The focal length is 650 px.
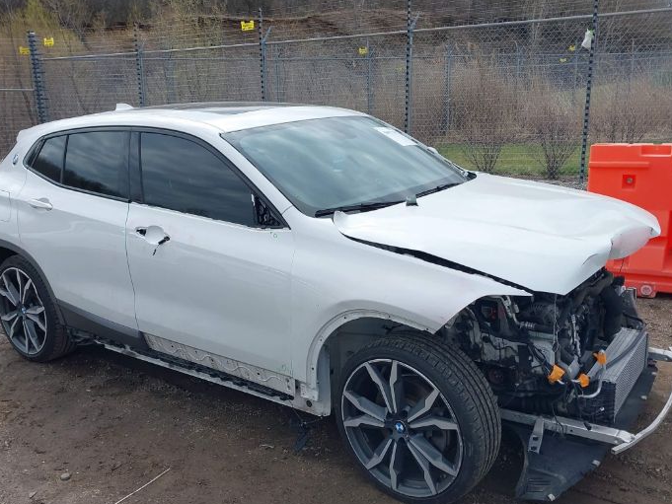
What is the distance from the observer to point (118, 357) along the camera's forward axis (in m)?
4.93

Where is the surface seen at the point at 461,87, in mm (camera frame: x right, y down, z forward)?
(2055, -2700, 10545)

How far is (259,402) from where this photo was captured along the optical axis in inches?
161

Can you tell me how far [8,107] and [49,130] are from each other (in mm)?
11152

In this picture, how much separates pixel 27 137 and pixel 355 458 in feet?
11.0

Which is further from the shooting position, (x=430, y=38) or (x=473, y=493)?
(x=430, y=38)

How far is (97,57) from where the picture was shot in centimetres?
1205

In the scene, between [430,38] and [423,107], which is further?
[430,38]

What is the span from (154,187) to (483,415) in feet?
7.38

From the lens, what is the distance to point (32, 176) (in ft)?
15.0

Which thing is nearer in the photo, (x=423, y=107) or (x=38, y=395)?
(x=38, y=395)

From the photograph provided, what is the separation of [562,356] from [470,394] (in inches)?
22.0

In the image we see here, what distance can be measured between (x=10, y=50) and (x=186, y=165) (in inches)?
572

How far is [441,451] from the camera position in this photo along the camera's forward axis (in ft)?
9.87

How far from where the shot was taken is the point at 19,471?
137 inches

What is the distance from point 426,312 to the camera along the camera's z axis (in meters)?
2.73

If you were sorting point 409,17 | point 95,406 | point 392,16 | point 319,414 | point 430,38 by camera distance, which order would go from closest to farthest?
point 319,414 < point 95,406 < point 409,17 < point 430,38 < point 392,16

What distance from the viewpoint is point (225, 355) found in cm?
351

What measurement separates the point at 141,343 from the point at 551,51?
10.6 m

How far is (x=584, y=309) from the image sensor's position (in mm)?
3350

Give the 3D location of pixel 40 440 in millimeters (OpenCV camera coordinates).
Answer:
(-1720, 1099, 3803)

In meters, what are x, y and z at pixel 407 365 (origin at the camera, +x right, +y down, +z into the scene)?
(0.32, 0.51, 2.89)

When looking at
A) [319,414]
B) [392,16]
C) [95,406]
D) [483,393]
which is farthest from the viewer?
[392,16]
